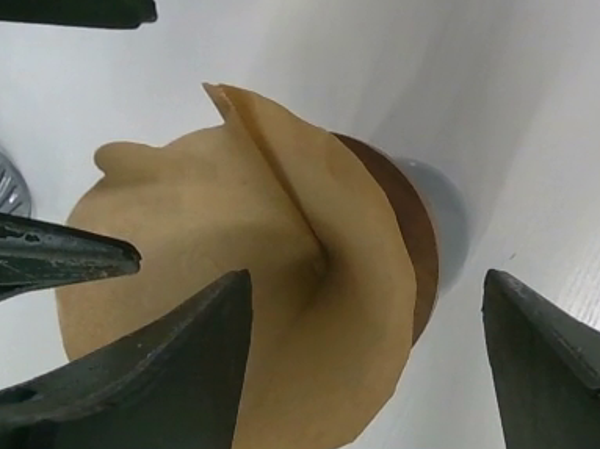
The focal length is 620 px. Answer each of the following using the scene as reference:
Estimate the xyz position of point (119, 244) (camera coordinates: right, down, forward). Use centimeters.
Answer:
(-4.4, 0.5, 15.6)

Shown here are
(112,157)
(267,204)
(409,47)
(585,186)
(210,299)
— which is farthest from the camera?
(409,47)

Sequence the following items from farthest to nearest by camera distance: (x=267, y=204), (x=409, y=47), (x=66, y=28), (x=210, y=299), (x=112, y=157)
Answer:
(x=66, y=28) > (x=409, y=47) > (x=267, y=204) > (x=112, y=157) > (x=210, y=299)

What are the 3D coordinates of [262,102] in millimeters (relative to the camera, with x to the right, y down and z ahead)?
(-9, -31, 158)

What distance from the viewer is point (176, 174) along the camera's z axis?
17.3cm

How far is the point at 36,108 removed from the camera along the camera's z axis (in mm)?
449

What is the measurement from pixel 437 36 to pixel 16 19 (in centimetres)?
22.7

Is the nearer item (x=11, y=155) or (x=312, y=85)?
(x=312, y=85)

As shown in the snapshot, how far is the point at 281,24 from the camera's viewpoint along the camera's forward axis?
0.377 metres

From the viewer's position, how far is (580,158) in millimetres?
318

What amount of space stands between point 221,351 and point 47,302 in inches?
14.70

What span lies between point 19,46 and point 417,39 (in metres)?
0.284

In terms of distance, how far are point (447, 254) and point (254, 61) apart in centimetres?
16.8

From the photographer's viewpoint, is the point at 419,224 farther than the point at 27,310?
No

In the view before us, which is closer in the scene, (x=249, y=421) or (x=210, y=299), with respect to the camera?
(x=210, y=299)

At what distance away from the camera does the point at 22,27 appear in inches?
17.67

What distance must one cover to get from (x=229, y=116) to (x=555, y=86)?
22.9cm

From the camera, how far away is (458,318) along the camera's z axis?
34.9 centimetres

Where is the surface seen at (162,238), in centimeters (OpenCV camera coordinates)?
(-4.0, 0.4, 18.6)

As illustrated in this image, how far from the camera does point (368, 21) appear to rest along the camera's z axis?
1.168 ft

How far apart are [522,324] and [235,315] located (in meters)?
0.060

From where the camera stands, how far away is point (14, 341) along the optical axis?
1.543ft

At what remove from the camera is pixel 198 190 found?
182mm
